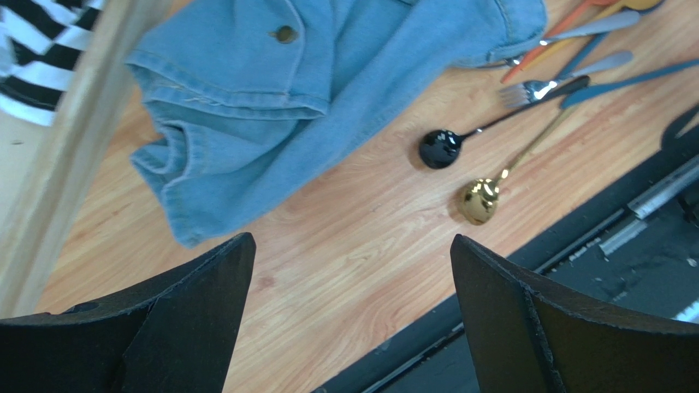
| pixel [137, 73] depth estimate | 326 mm. |
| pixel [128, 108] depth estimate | 343 mm. |
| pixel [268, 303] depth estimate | 349 mm. |
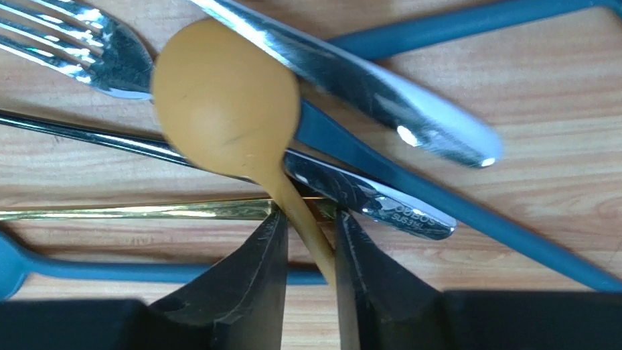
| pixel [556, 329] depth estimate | 33 mm. |
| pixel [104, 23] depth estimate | 125 mm. |
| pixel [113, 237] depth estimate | 161 mm. |
